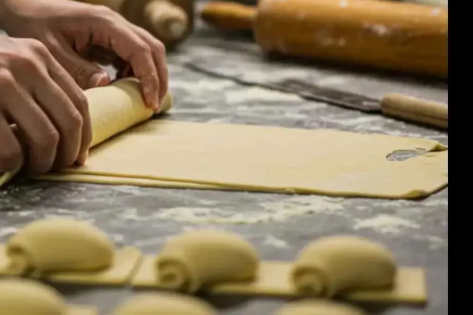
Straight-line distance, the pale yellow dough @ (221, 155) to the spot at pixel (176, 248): 231 mm.
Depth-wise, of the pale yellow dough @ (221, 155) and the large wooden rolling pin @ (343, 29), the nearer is the pale yellow dough.
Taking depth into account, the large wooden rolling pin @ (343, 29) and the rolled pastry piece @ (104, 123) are 372 mm apart.
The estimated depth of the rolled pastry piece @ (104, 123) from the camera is 1176 mm.
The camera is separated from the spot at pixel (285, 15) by 1487 mm.
